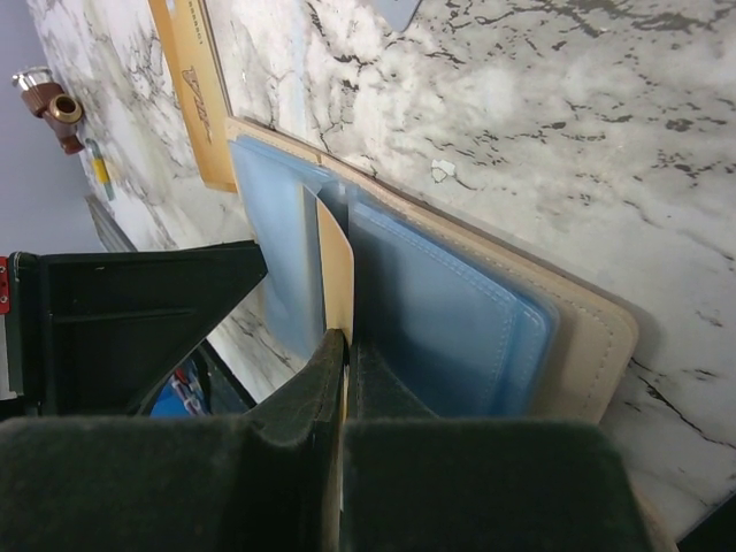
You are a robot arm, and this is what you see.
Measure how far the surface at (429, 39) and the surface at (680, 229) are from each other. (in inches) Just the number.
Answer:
2.5
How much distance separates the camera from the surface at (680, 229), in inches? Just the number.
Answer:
2.9
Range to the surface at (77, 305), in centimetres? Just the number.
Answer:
16.9
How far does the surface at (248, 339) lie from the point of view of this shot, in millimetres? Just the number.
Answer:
278
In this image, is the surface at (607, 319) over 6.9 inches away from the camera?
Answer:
nope
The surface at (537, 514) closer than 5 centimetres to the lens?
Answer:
yep
